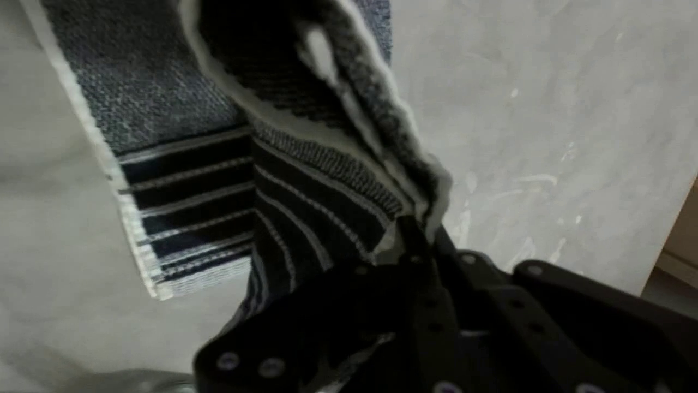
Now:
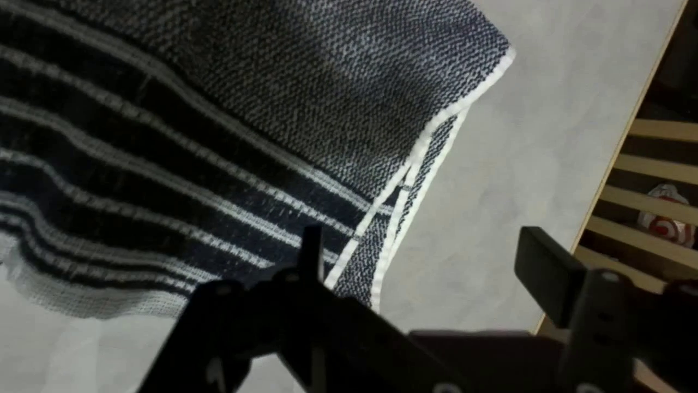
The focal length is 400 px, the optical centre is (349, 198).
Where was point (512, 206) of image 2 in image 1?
[665, 139]
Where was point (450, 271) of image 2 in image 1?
[623, 193]
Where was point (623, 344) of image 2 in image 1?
on the gripper
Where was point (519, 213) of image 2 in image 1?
[669, 141]
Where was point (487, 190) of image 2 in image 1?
[648, 136]
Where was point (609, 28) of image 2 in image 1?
out of view
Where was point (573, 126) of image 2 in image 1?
out of view
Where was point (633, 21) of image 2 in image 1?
out of view
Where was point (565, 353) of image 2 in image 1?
on the gripper
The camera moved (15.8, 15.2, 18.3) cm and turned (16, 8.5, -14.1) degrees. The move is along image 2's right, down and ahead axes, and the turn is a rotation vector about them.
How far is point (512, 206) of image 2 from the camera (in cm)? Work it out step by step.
In image 1: (665, 139)
Lens distortion: small
Corrected for the turn = (665, 139) rotated by (-16, -8.5, 14.1) degrees = (575, 317)
Parallax in y = 317 - 206 = 111 px
Pixels from centre = 317 - 198 = 119 px
Depth = (focal length * move down - pixels from centre * move ahead) / parallax = (400 * 15.2 - 119 * 18.3) / 111 = (6080 - 2177.7) / 111 = 3902.3 / 111 = 35.2 cm
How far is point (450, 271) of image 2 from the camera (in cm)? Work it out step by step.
In image 1: (623, 193)
Lens distortion: small
Corrected for the turn = (623, 193) rotated by (-16, -8.5, 14.1) degrees = (536, 361)
Parallax in y = 361 - 271 = 90 px
Pixels from centre = 361 - 198 = 163 px
Depth = (focal length * move down - pixels from centre * move ahead) / parallax = (400 * 15.2 - 163 * 18.3) / 90 = (6080 - 2982.9) / 90 = 3097.1 / 90 = 34.4 cm
